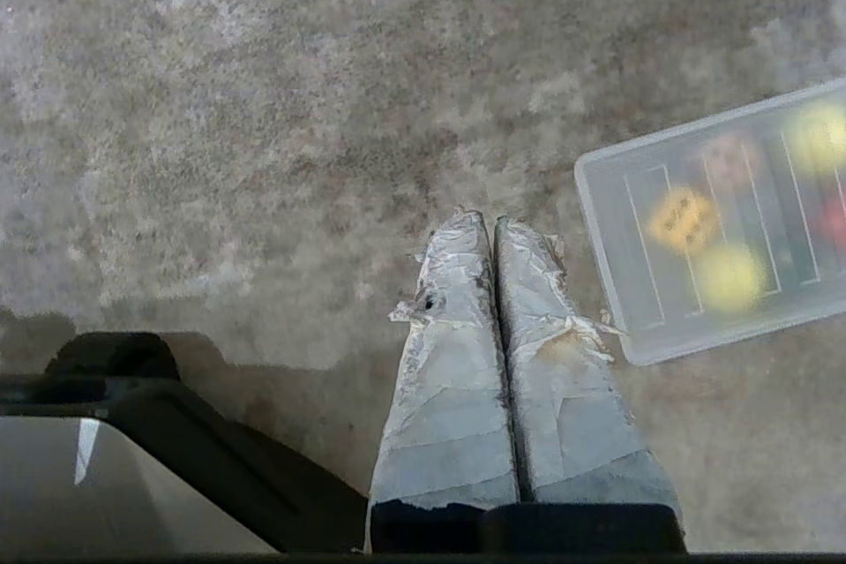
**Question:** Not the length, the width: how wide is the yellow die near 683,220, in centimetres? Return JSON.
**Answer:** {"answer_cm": 5.2}

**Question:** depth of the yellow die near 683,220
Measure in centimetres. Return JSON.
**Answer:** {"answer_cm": 49.6}

